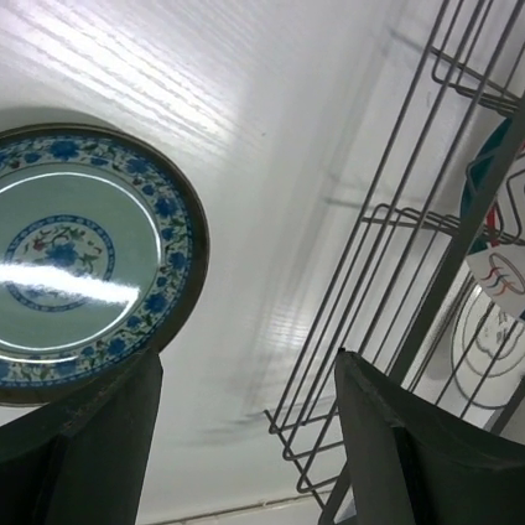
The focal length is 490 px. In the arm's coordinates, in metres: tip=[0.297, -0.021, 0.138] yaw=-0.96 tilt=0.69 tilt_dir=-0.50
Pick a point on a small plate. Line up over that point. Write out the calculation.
Small plate: at (46, 254)
Where the gripper would land: (92, 217)
Error right in the image ≈ -0.026 m
Error up in the image ≈ -0.014 m
Image right, in the arm's axes = (cos(yaw), sin(yaw)) = (cos(-0.96), sin(-0.96)) = (0.574, -0.819)
Image up, in the arm's axes = (-sin(yaw), cos(yaw)) = (0.819, 0.574)
Move = error right * image right + error up * image up = -0.026 * (0.574, -0.819) + (-0.014) * (0.819, 0.574) = (-0.026, 0.013) m
Target = tip + move = (0.297, -0.021) + (-0.026, 0.013) = (0.271, -0.008) m
Length of the move = sqrt((-0.026)^2 + 0.013^2) = 0.029 m
Already lined up (within 0.02 m)? 0.029 >= 0.02, so no
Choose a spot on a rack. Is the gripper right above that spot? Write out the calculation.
Rack: at (399, 290)
Where the gripper would land: (92, 217)
Error right in the image ≈ 0.258 m
Error up in the image ≈ -0.144 m
Image right, in the arm's axes = (cos(yaw), sin(yaw)) = (cos(-0.96), sin(-0.96)) = (0.574, -0.819)
Image up, in the arm's axes = (-sin(yaw), cos(yaw)) = (0.819, 0.574)
Move = error right * image right + error up * image up = 0.258 * (0.574, -0.819) + (-0.144) * (0.819, 0.574) = (0.030, -0.294) m
Target = tip + move = (0.297, -0.021) + (0.030, -0.294) = (0.327, -0.315) m
Length of the move = sqrt(0.030^2 + (-0.294)^2) = 0.296 m
Lined up (within 0.02 m)? 0.296 >= 0.02, so no
